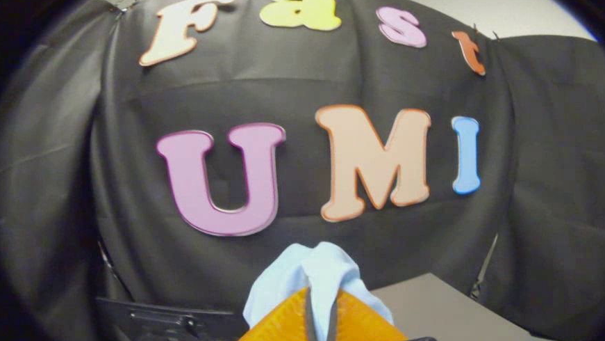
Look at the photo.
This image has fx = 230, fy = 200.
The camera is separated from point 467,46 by 23.9 inches.
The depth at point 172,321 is 11.2 inches.
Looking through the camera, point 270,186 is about 20.7 inches away.
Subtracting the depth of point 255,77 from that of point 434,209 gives 4.5 inches.
